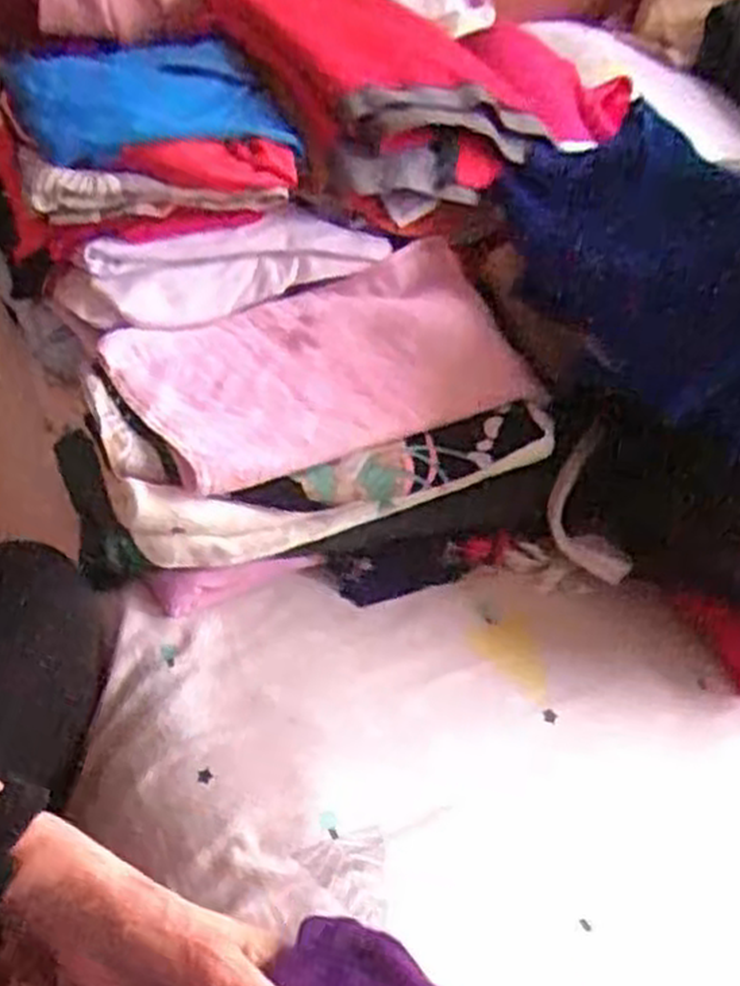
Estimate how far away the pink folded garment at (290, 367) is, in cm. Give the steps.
Edge pixels: (141, 423), (493, 316)
True span: about 27.1 cm
Span in the image = sqrt((493 - 141)^2 + (423 - 316)^2) = 368 px
Focal length: about 950 px
Depth = focal length * true span / span in the image = 950 * 27.1 / 368 = 70.0 cm
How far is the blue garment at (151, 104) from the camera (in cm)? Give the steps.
Edge pixels: (10, 109), (269, 94)
True span: about 20.0 cm
Span in the image = sqrt((269 - 10)^2 + (109 - 94)^2) = 259 px
Depth = focal length * true span / span in the image = 950 * 20.0 / 259 = 73.4 cm
